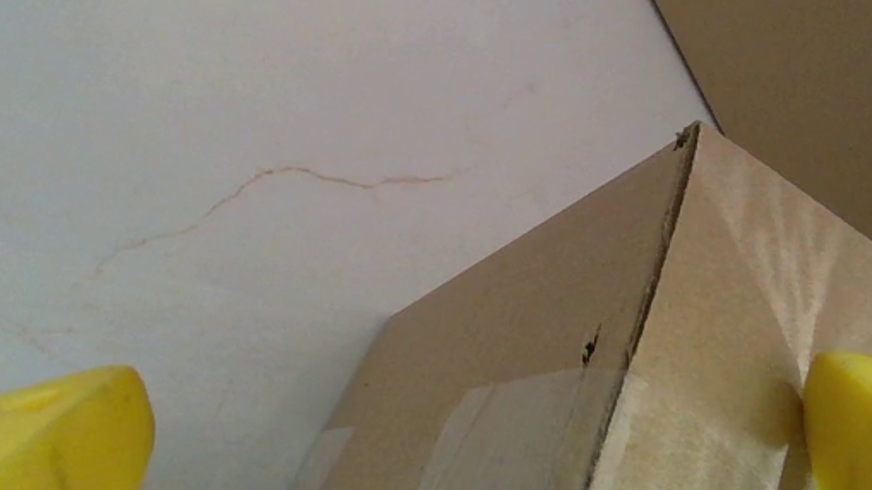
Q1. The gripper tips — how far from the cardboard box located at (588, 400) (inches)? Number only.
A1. 0.9

